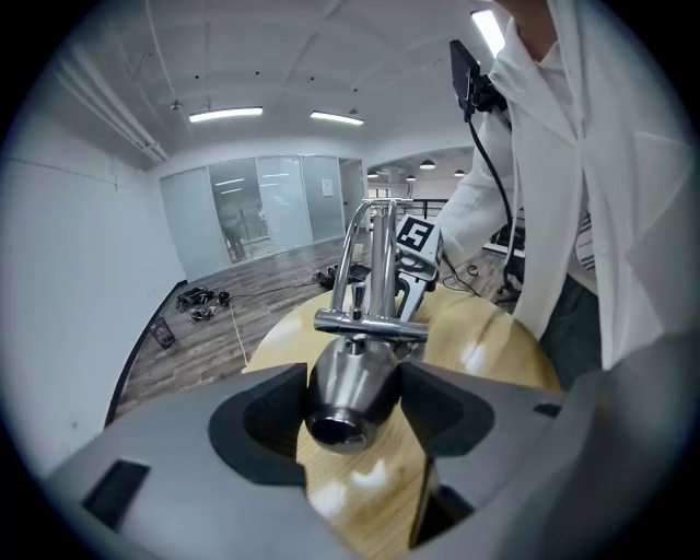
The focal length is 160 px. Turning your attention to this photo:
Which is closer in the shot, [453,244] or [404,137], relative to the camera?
[453,244]

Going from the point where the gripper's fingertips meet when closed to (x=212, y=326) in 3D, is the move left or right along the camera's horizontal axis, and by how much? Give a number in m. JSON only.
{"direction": "left", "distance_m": 1.582}

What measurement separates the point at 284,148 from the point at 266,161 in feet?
1.957

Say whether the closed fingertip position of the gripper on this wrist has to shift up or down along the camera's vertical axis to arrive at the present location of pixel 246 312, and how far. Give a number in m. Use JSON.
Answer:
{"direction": "down", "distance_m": 0.303}

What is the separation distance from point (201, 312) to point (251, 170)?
3.347 metres

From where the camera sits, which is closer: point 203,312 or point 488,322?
point 488,322

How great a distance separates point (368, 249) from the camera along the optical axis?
3.478m

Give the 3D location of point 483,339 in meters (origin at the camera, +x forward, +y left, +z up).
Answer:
(0.264, -0.258, -0.114)

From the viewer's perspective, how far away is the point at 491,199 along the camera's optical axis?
9.96 inches

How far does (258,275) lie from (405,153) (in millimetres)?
4732

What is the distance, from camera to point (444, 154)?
3280mm

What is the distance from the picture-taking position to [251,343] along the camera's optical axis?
126.3cm

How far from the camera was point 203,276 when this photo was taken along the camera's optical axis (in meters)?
3.104

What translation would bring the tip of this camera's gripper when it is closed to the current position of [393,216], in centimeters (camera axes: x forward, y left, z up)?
(6.1, -3.6, 12.6)

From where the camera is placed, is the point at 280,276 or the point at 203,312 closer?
the point at 203,312

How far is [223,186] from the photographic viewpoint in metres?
2.804

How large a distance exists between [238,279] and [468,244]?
3.332m

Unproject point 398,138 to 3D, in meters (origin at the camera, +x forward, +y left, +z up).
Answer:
(3.555, -1.243, 3.907)

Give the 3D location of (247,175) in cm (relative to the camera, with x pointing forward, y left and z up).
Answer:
(303.4, 242.9, 245.8)

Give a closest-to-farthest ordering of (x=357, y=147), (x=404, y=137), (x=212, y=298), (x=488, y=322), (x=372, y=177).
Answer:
(x=488, y=322), (x=212, y=298), (x=404, y=137), (x=357, y=147), (x=372, y=177)

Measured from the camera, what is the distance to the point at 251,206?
10.922 feet

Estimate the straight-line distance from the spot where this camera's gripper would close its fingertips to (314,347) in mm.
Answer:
222

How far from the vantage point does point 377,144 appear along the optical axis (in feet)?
13.473

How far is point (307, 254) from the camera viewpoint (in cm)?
366.0

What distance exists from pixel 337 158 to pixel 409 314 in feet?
17.716

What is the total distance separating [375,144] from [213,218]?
487.2cm

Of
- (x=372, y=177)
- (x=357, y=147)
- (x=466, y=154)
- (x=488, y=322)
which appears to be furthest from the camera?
(x=372, y=177)
